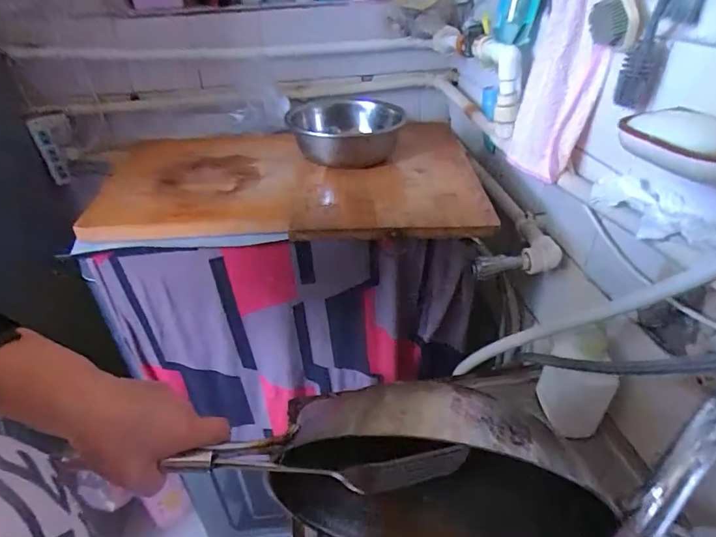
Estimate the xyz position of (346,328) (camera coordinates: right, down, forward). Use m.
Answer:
(-0.020, 0.097, 0.721)

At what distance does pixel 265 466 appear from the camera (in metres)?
0.366

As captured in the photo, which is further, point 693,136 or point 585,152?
point 585,152

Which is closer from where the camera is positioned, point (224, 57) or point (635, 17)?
point (635, 17)

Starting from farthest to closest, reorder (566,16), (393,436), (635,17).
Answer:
1. (566,16)
2. (635,17)
3. (393,436)

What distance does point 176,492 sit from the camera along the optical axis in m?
1.108

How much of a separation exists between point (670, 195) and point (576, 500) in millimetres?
343

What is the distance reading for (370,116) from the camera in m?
0.723

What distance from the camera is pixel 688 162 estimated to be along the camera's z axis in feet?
1.167

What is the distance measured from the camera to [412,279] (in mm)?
682

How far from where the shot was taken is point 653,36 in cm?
46.5

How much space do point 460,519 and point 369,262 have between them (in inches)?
13.31

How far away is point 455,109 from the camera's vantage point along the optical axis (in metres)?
1.096

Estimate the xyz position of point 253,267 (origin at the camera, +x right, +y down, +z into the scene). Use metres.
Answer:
(-0.148, -0.001, 0.631)

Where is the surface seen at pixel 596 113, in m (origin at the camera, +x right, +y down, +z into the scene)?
(0.313, -0.203, 0.587)

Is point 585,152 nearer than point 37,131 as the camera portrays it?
Yes

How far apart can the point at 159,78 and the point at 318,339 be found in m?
0.630

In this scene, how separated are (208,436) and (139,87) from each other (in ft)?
2.659

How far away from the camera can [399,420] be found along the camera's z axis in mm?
321

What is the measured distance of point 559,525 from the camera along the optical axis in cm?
46.9

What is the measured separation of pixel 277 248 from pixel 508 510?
16.47 inches

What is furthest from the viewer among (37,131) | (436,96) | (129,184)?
(436,96)

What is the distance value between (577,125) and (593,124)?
0.78 inches
